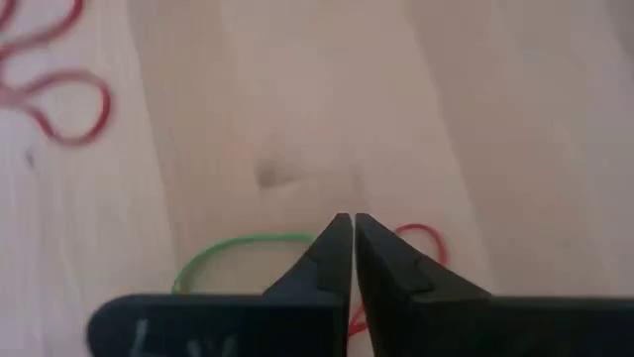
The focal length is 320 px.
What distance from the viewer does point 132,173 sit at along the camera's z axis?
156mm

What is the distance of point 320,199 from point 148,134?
0.091 metres

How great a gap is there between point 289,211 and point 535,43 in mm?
149

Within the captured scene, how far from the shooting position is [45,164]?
0.516 ft

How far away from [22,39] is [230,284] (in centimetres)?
16.8

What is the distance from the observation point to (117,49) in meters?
0.165

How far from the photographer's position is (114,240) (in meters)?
0.151

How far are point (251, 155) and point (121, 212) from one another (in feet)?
0.223

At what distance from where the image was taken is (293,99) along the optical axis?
0.159 m

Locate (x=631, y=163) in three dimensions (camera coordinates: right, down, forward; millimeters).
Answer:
(150, -8, 151)

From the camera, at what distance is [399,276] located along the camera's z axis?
6.4 cm

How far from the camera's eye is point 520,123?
0.154 metres

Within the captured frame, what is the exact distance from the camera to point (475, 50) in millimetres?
160

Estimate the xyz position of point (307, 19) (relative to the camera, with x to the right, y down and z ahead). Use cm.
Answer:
(-0.4, -8.2, 16.4)

